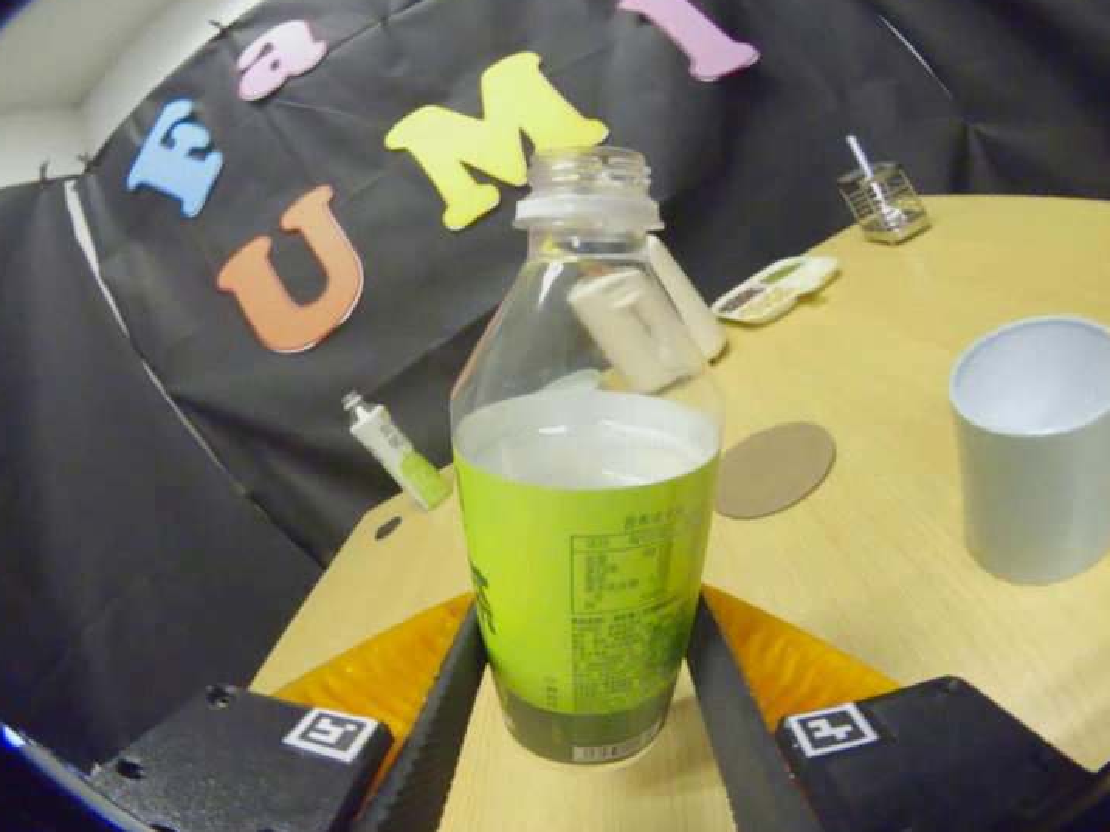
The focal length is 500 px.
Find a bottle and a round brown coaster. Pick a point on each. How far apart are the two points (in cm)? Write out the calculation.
Bottle: pixel (586, 400), depth ≈ 9.8 cm
Round brown coaster: pixel (780, 459), depth ≈ 32.6 cm
Gap across the image ≈ 14.0 cm
Depth gap = 32.6 - 9.8 = 22.8 cm
Straight-line distance = √(gap across the image² + depth gap²) = √(14.0² + 22.8²) = 26.8 cm
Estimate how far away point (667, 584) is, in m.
0.104
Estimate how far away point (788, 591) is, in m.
0.219
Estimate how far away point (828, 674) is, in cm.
8.7
